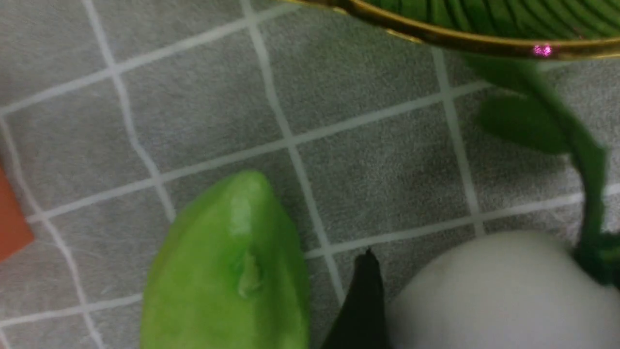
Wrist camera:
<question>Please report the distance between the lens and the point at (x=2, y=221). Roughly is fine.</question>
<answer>~160 millimeters</answer>
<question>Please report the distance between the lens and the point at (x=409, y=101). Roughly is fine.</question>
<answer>~134 millimeters</answer>
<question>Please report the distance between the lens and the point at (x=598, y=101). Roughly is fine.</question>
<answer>~124 millimeters</answer>
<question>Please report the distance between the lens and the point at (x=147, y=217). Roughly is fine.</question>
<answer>~163 millimeters</answer>
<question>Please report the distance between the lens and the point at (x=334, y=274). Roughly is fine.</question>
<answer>~154 millimeters</answer>
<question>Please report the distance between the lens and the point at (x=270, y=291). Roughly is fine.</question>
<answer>~116 millimeters</answer>
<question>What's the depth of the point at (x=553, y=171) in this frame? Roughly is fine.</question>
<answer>~131 millimeters</answer>
